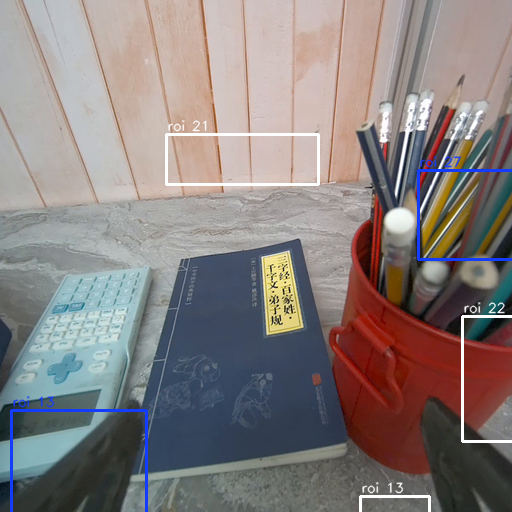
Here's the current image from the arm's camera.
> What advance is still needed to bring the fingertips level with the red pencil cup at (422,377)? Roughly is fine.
2cm from the fingertips.
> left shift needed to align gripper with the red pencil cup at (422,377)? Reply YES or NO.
NO
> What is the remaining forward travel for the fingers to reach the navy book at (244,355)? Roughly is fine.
10cm forward.
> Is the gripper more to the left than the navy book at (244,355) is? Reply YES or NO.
NO
